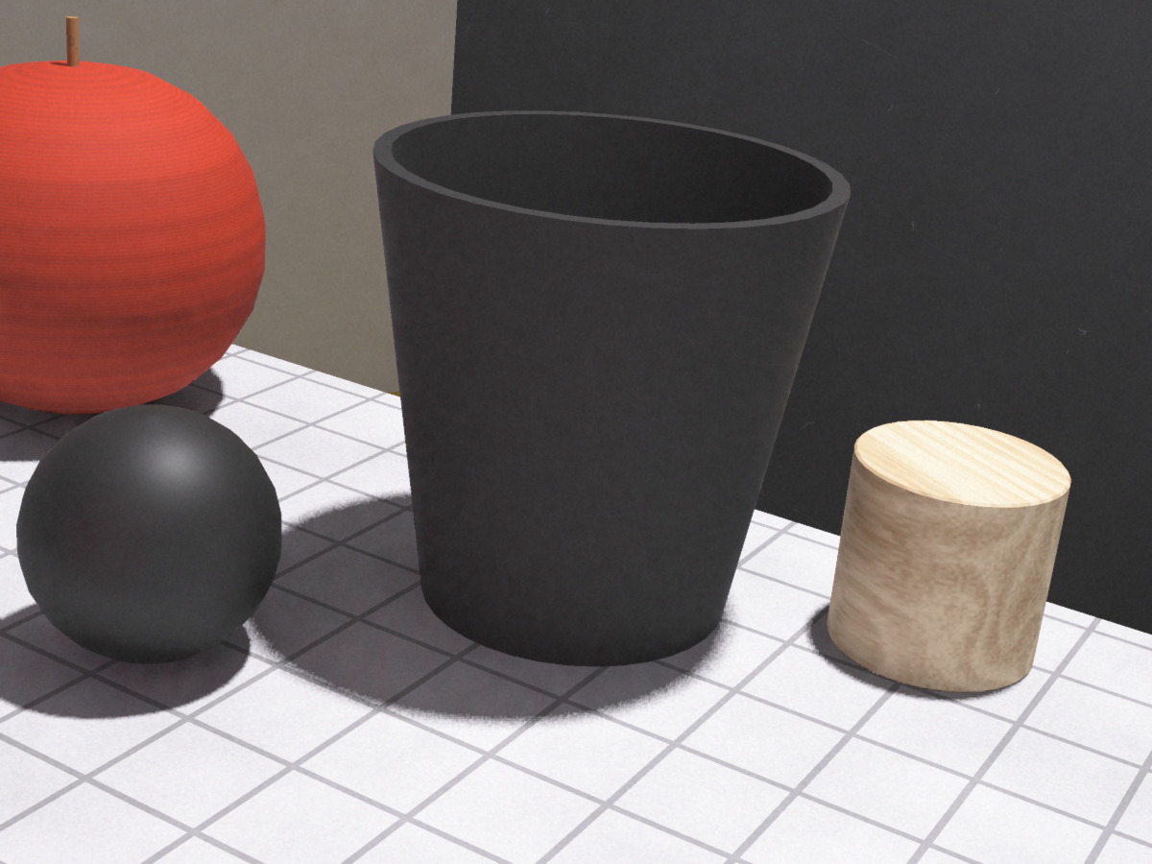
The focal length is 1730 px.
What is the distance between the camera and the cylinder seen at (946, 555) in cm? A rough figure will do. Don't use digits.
Twenty-nine centimetres

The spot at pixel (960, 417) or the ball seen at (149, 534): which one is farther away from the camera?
The spot at pixel (960, 417)

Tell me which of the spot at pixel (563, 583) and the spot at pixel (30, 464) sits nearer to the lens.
The spot at pixel (563, 583)

